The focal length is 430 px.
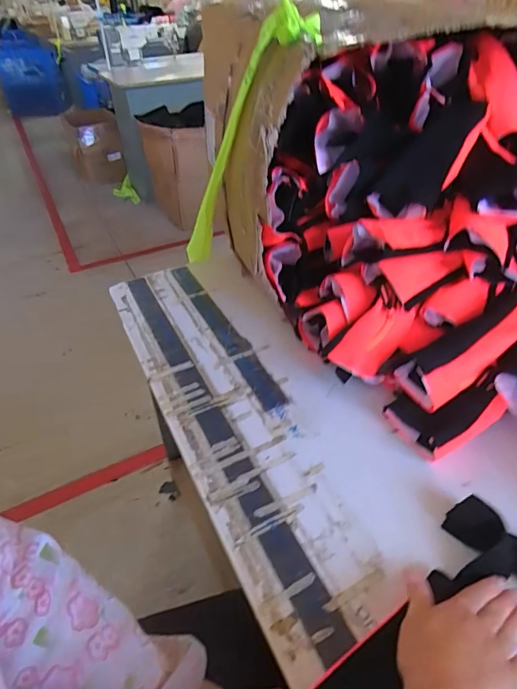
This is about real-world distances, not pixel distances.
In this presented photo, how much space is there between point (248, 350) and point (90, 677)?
0.470 metres

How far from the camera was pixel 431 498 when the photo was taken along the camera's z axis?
52.2 centimetres

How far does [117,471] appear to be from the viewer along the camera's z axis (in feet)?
4.570

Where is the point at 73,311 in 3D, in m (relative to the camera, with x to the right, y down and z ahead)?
(-0.887, -0.161, 2.096)

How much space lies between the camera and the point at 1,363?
1907 millimetres

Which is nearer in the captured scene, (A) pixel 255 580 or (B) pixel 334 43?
(A) pixel 255 580

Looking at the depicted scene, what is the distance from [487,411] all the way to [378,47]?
546 mm

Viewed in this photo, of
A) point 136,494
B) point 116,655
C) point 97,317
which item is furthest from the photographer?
point 97,317

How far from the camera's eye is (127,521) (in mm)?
1293

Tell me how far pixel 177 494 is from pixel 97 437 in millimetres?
457

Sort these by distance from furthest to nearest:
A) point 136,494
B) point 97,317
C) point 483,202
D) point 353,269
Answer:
point 97,317 > point 136,494 > point 353,269 > point 483,202

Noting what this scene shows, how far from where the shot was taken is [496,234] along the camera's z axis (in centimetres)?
59.4

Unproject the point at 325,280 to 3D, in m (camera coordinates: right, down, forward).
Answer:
(0.103, -0.097, 0.657)

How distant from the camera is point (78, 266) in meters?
2.330

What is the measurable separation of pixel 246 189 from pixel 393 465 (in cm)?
48.8

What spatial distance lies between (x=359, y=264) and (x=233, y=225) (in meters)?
0.283

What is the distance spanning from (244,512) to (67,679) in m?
0.230

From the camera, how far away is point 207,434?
23.92 inches

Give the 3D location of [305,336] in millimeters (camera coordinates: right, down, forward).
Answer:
(78, -14, 718)

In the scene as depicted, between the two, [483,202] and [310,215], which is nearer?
[483,202]

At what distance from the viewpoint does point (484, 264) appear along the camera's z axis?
604 mm

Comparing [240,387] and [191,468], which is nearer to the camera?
[191,468]

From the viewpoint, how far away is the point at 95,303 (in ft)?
6.922
